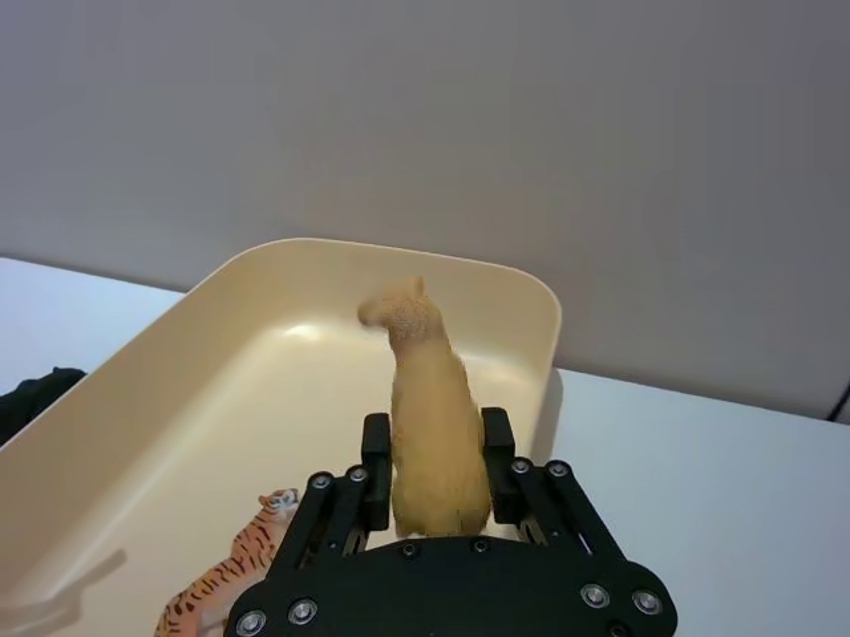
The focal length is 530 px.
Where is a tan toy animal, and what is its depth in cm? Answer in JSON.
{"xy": [441, 490], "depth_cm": 14.8}
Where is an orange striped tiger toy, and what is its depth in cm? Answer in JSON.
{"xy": [202, 607], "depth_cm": 25.1}
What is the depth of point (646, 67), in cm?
25.6
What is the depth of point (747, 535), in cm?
28.9
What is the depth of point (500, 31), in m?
0.267
